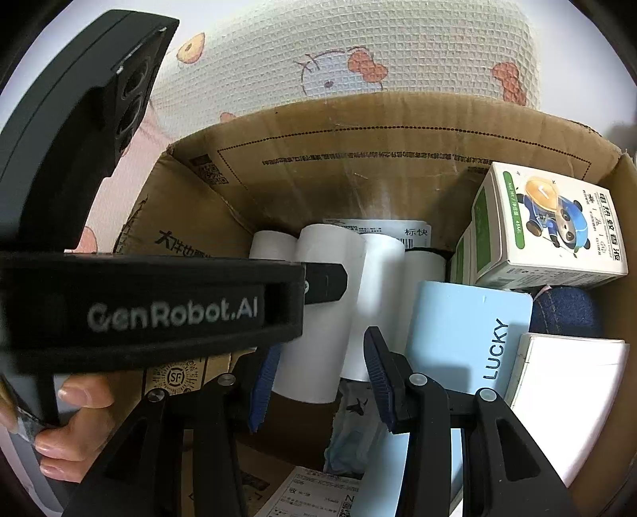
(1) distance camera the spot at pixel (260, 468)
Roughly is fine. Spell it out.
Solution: Fifteen centimetres
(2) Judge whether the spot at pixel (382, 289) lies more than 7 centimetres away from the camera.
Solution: Yes
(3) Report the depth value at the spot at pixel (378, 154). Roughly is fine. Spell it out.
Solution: Twelve centimetres
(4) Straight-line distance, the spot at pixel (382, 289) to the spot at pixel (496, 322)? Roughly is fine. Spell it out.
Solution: Nine centimetres
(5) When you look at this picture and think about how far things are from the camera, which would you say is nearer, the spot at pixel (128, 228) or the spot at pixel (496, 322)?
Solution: The spot at pixel (496, 322)
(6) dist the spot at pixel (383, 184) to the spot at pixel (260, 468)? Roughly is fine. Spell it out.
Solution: Twenty-four centimetres
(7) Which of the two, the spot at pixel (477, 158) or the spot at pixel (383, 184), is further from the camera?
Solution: The spot at pixel (383, 184)
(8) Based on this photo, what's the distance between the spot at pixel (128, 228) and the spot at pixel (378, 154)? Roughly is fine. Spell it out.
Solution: Sixteen centimetres
